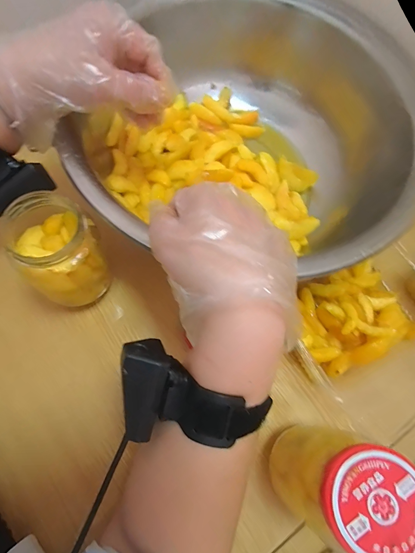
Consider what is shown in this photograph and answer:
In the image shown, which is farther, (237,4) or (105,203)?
(237,4)

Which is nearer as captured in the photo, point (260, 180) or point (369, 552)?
point (369, 552)

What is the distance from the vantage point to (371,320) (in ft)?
1.048

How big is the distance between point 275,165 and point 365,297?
0.666 ft

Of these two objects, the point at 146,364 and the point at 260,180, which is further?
the point at 260,180

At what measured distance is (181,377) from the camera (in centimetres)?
19.3

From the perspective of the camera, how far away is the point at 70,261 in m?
0.246

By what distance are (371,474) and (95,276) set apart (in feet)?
0.901

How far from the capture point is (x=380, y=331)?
0.311 metres

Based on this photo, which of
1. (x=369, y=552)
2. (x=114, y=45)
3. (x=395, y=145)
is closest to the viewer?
(x=369, y=552)

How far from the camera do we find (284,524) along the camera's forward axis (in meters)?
0.266

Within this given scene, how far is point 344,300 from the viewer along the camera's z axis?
33.1 cm

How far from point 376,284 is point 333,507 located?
24.7 cm

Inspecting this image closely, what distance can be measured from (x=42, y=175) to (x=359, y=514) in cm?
37.5

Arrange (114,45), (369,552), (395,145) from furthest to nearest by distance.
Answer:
(395,145)
(114,45)
(369,552)

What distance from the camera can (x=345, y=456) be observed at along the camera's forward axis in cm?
19.7

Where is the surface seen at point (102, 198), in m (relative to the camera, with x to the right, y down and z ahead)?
(-0.104, -0.074, 0.288)

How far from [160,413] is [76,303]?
0.531 feet

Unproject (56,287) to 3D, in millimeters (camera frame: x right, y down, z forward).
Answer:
(-140, 12, 258)

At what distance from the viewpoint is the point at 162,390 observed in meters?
0.187

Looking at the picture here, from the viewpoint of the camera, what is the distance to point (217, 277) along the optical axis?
0.177 metres

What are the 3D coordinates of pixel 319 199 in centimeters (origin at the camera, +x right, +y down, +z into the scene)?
(14.3, -9.6, 41.7)

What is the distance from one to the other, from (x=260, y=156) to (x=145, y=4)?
0.206m
